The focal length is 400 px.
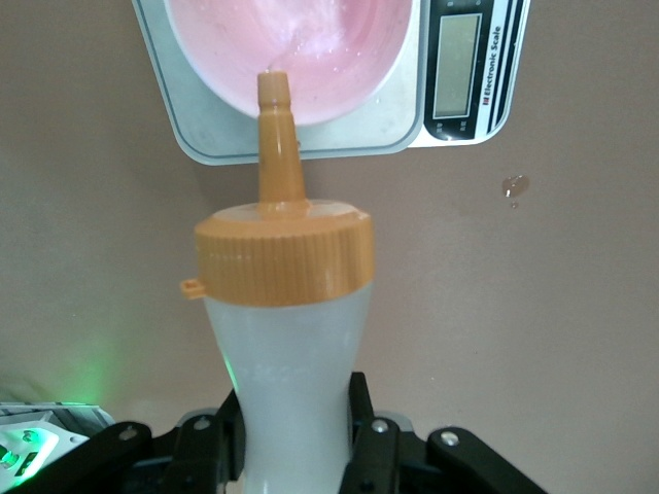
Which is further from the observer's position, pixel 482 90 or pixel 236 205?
pixel 236 205

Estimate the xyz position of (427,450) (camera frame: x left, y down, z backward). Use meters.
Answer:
(-0.027, 0.056, -0.111)

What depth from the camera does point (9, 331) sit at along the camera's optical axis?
1.325 feet

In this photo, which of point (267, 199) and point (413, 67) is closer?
point (267, 199)

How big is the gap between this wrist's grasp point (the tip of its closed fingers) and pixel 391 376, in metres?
0.280

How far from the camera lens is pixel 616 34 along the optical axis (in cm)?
22.8

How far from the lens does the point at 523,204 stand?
0.969 feet

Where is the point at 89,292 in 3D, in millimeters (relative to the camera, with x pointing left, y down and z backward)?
(225, 41, -366)

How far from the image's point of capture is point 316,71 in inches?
8.14

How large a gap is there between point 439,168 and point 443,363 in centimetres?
22.0

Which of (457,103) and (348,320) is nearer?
(348,320)

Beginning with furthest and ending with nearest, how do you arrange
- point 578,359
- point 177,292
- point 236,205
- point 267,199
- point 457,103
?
1. point 578,359
2. point 177,292
3. point 236,205
4. point 457,103
5. point 267,199

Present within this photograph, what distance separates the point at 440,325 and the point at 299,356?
29.1 centimetres

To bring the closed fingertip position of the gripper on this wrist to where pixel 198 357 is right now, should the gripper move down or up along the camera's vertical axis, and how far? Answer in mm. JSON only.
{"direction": "down", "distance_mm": 55}

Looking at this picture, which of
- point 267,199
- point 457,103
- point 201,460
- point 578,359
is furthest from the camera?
point 578,359

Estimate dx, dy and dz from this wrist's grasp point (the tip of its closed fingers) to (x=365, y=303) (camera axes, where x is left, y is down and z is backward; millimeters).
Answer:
(-29, -30, -53)

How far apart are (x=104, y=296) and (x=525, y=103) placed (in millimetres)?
381

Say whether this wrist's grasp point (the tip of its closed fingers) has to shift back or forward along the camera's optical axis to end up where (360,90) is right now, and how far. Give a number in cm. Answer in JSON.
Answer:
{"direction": "forward", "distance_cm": 4.1}

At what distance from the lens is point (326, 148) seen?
0.780 ft

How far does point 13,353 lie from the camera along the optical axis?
1.393 feet

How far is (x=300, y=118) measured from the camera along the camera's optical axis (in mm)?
210

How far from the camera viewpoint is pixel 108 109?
0.263 metres

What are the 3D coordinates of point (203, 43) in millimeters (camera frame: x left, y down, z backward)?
(45, -71, -137)

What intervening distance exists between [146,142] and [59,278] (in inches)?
6.87

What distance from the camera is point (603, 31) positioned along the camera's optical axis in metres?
0.227

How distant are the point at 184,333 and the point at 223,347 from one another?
0.308 metres

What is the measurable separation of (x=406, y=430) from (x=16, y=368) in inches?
19.46
